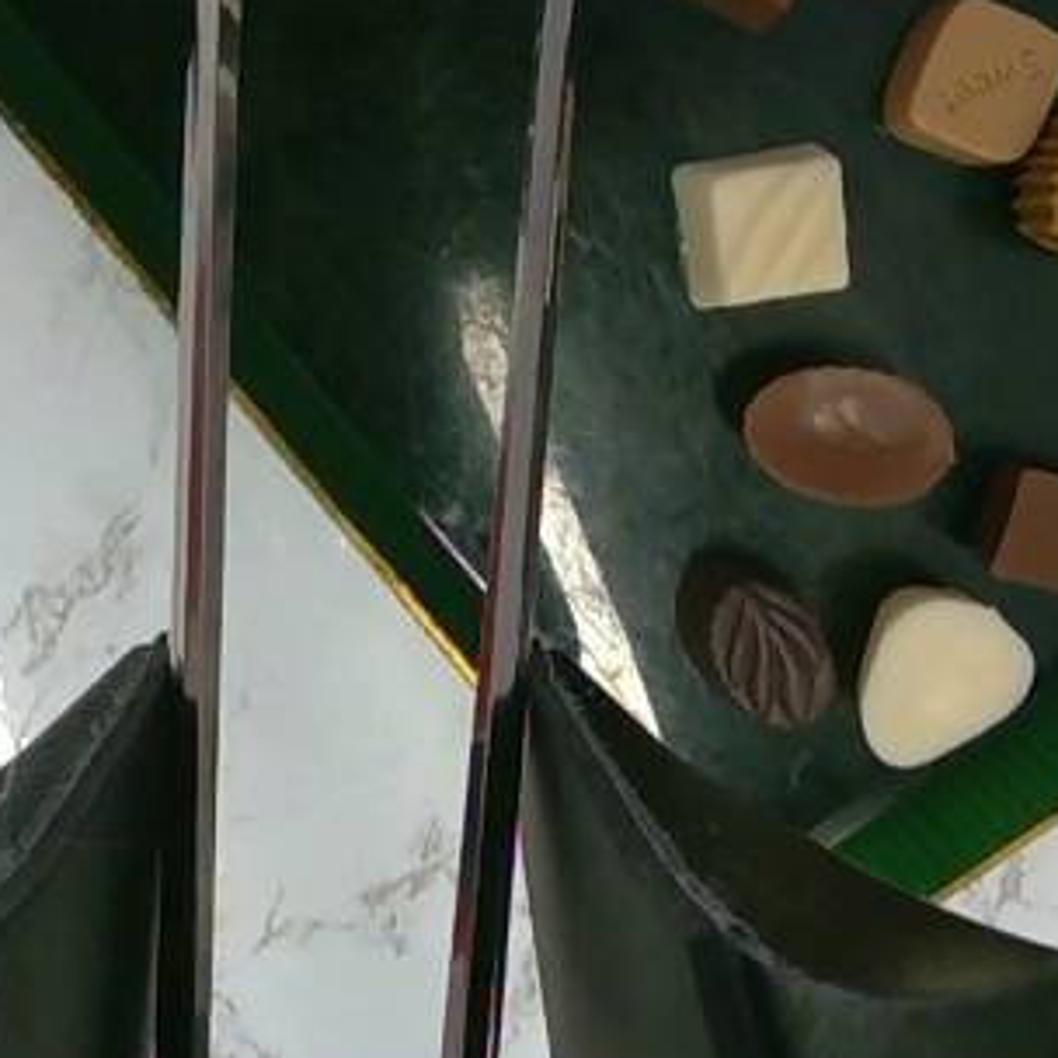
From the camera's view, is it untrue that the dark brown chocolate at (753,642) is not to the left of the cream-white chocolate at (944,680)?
Yes.
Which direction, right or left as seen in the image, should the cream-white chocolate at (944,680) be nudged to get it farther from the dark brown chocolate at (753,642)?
Right.
